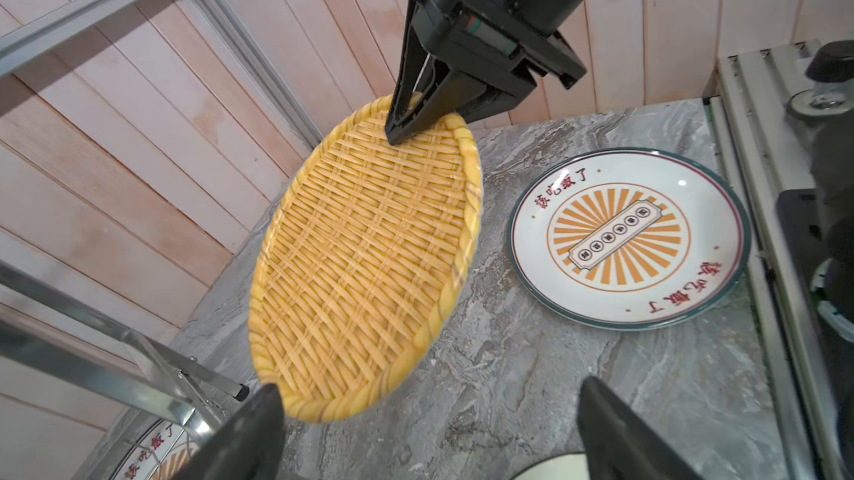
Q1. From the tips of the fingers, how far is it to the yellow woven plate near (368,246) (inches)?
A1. 5 inches.

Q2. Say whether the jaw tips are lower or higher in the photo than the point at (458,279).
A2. Lower.

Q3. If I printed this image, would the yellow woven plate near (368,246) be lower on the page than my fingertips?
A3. No.

